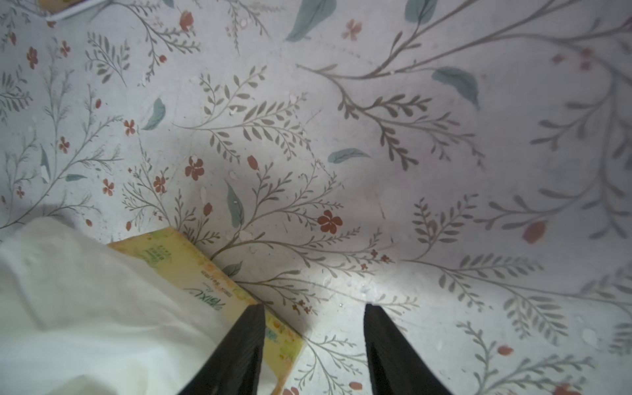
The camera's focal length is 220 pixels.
[INFO] the yellow-orange tissue pack left or right of hand: left
[INFO] forward gap from fingertips along the gripper's axis to the yellow-orange tissue pack (metres): 0.044
